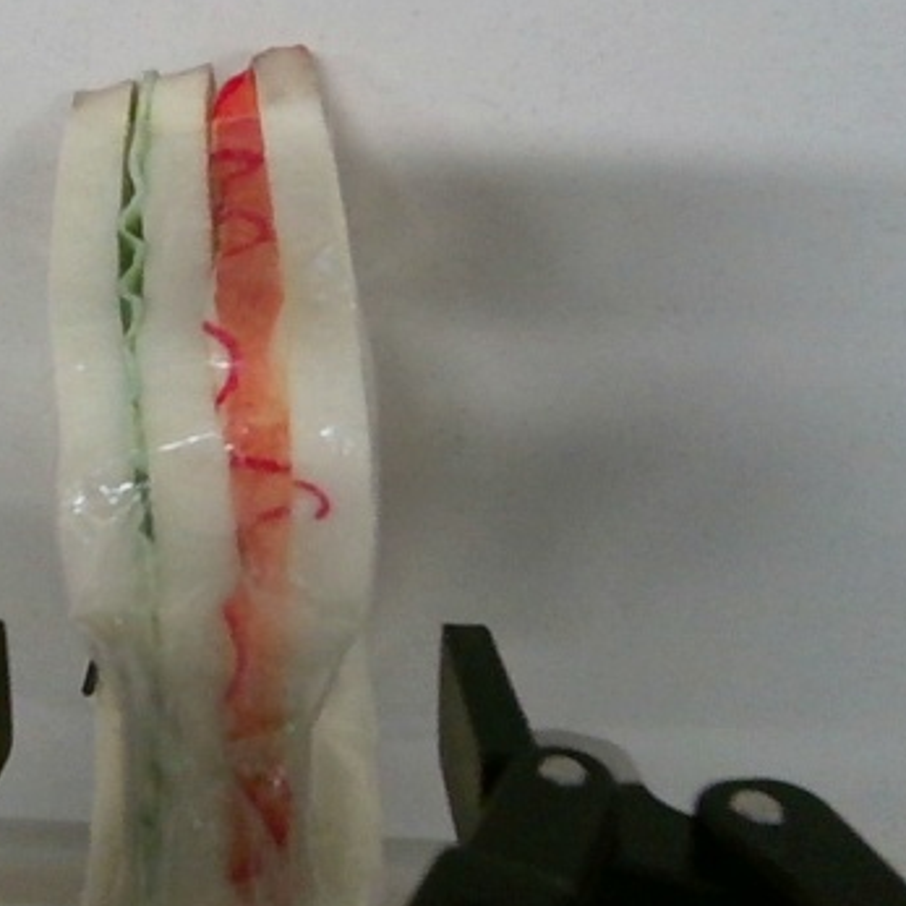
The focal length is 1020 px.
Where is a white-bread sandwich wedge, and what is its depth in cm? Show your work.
Pixel: (223, 481)
Edge pixels: (58, 507), (376, 495)
Size in pixels = √((376 - 58)² + (507 - 495)²) = 318 px
Real size ≈ 4.6 cm
Depth = focal length × real size / size in pixels = 1020 × 4.6 / 318 = 14.8 cm
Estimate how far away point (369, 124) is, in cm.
19.6
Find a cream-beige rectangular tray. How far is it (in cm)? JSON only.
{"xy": [716, 37], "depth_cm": 19.0}
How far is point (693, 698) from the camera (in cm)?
23.8
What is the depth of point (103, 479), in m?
0.147
